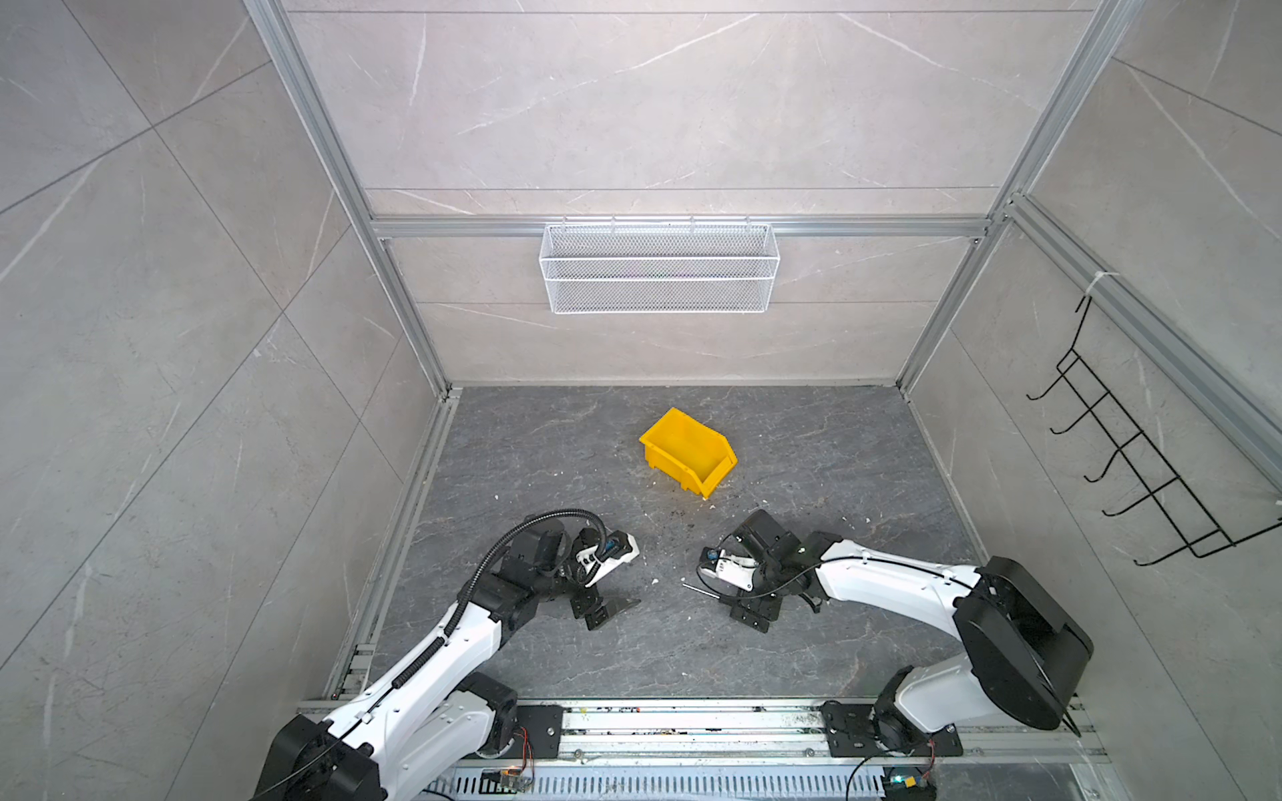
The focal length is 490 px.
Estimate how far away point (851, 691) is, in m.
0.792
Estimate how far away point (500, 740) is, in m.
0.658
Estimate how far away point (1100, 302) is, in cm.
71.2
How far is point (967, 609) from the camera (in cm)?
45.3
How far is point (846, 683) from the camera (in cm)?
79.7
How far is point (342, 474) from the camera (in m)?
0.873
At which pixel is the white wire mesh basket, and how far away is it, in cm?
(572, 256), 94.2 cm
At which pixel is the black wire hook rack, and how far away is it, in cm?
(1202, 535), 59.3 cm
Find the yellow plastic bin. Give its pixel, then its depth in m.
(680, 446), 1.093 m
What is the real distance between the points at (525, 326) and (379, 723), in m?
0.865
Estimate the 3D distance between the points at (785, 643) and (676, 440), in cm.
46.2
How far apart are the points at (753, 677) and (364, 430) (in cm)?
85.0
